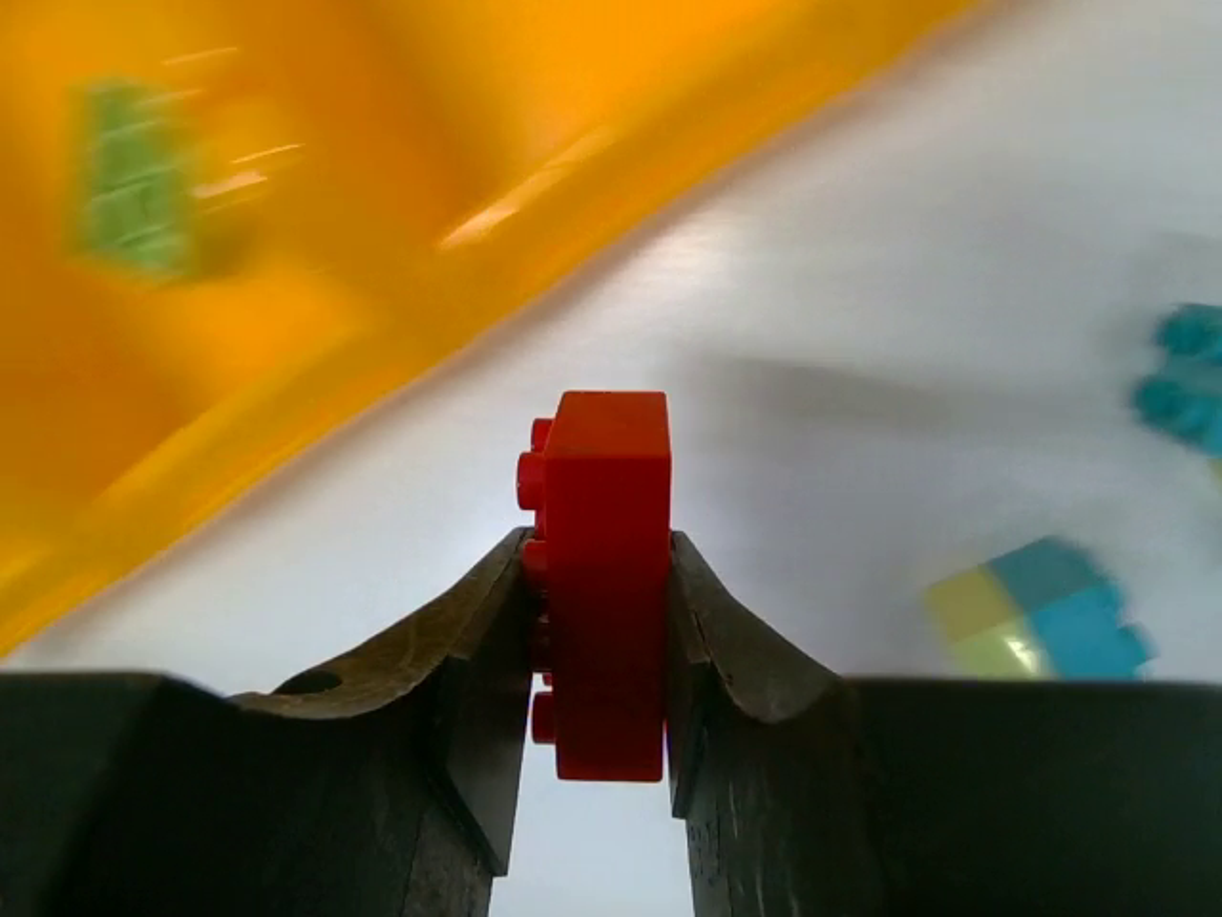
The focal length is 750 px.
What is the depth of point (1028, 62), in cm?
17.8
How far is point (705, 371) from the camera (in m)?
0.211
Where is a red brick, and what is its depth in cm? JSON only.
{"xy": [608, 574], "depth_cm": 11.6}
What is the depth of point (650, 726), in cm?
12.6
